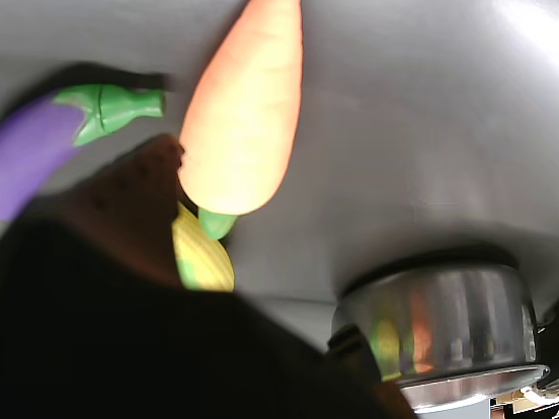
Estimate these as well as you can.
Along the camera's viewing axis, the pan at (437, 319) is 0.281m out.
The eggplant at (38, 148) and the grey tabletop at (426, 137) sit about 0.189m from each other.
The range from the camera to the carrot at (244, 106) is 0.157m.
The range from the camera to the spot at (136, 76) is 0.176m.
